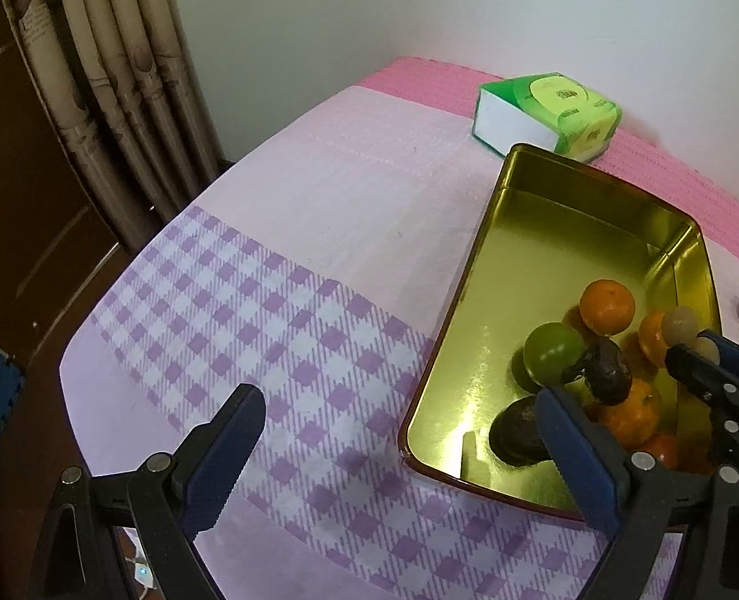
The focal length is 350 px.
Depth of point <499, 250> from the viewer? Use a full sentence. Relative to the camera, point <499, 250> sits at a depth of 239 mm.
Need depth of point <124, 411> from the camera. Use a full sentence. The camera sees point <124, 411> at a depth of 191 mm.
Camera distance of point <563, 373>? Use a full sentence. The depth of point <563, 373> is 164 mm.
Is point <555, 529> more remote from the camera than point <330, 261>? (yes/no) No.
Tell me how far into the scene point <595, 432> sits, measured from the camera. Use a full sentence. Along the camera's viewing axis, point <595, 432> is 73 mm out.
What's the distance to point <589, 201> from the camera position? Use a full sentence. Looking through the camera, point <589, 201> is about 241 mm away.
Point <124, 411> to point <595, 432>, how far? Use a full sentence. Going straight from point <124, 411> to point <595, 432> covers 259 mm.
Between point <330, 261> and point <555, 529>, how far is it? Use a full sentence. The straight-line distance between point <555, 529> and point <330, 261> is 222 mm.
